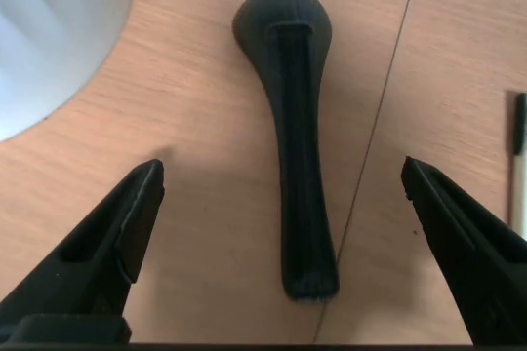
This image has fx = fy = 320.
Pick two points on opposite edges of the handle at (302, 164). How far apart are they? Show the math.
True size ≈ 12.4 cm
Edges: (293, 24), (312, 299)
Apparent size = √((312 - 293)² + (299 - 24)²) = 276 px
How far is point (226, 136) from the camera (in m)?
0.155
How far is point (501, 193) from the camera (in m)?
0.148
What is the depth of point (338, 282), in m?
0.133
